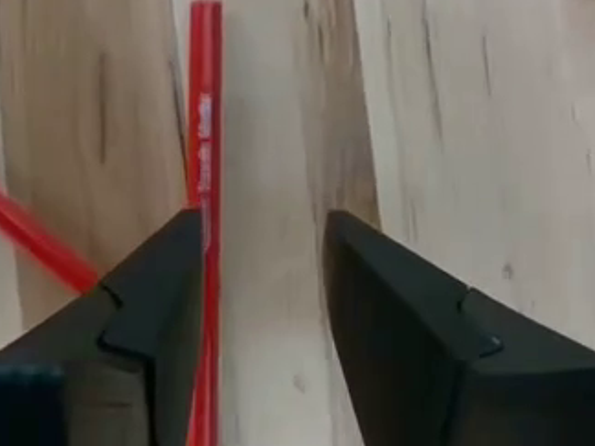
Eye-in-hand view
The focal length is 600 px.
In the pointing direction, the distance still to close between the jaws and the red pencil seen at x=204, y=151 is 3.3 cm.
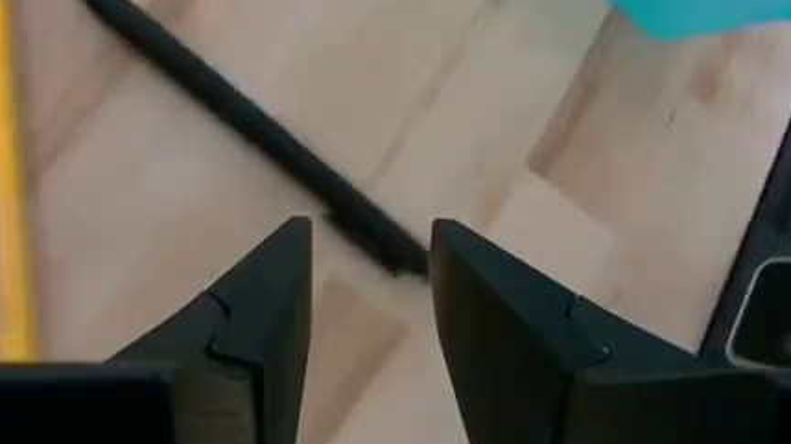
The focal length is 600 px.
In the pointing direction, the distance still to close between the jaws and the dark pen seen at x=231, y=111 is 7.3 cm.
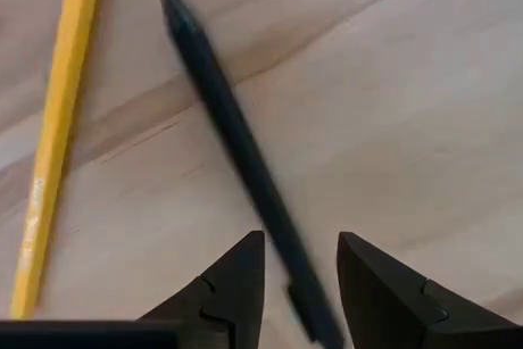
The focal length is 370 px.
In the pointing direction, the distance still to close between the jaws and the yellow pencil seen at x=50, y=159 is 0.9 cm.
